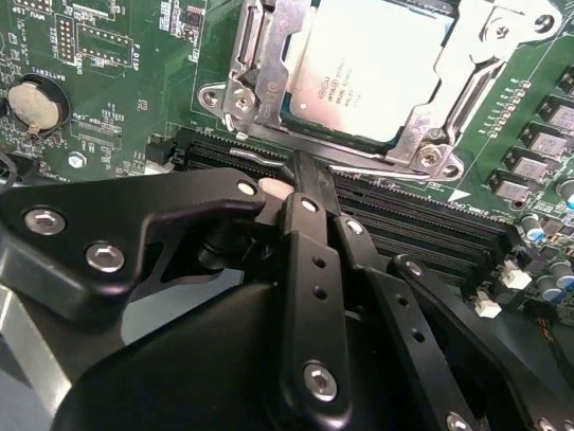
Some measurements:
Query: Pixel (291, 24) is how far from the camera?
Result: 12.8 centimetres, roughly.
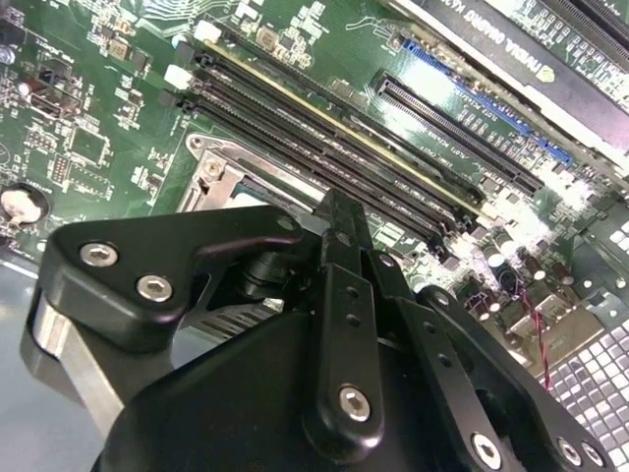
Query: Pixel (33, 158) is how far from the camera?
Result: 19.5 centimetres, roughly.
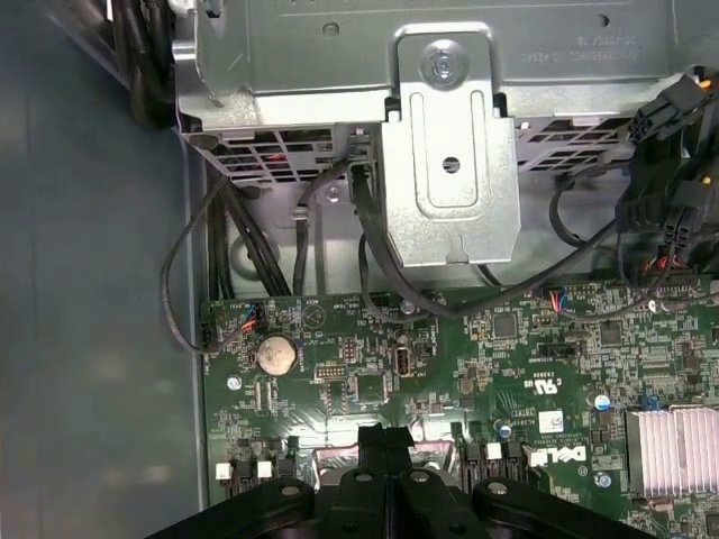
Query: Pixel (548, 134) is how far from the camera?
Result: 18.5 centimetres, roughly.
